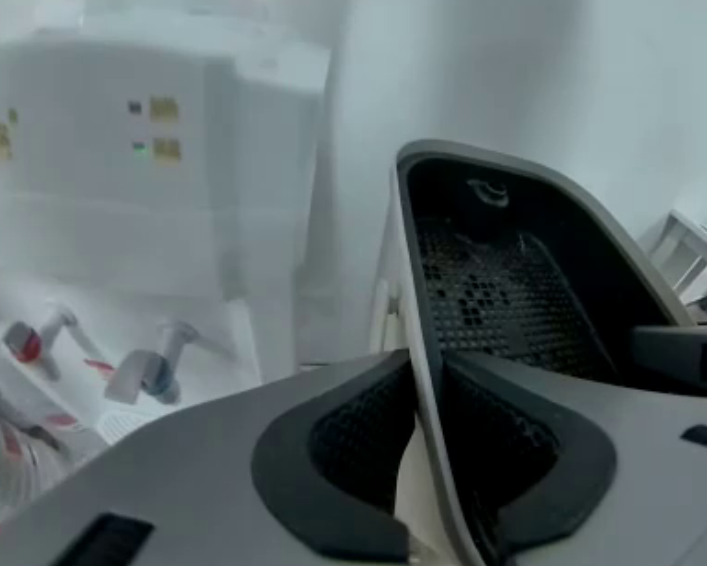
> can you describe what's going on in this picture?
a gray gripper with black textured pads is closing around the rim of a dark-lined bin with a pale edge. to the left is a white machine that looks like a water dispenser, with one red and one blue tap, and the wall behind is plain and pale.
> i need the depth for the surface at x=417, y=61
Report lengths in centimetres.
28 cm
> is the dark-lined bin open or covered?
it's open at the top, so you can see down inside it.
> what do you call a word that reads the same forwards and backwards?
it's called a palindrome, like "level".
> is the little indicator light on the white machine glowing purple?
no, the little light that's lit on the white machine is green.
